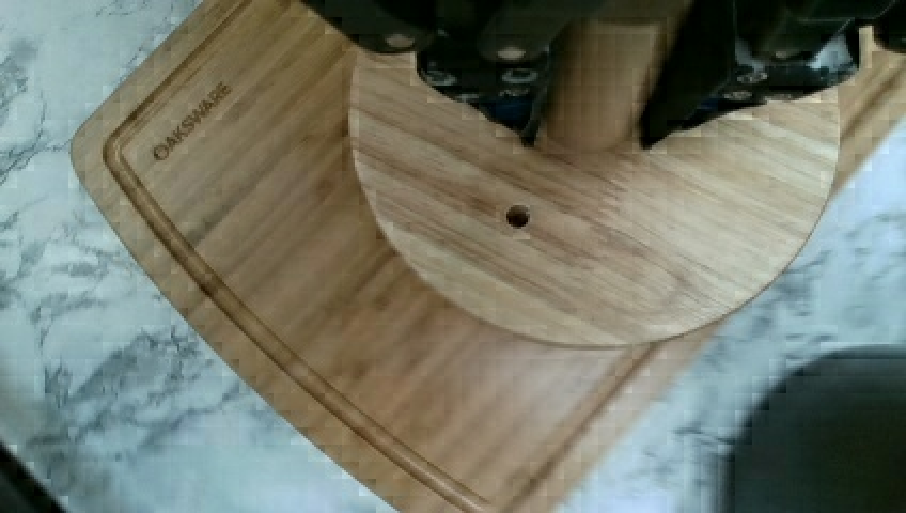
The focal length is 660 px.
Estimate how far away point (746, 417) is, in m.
0.32
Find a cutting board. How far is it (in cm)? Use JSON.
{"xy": [466, 415], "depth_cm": 30.7}
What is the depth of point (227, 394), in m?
0.33
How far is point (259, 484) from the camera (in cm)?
32.2
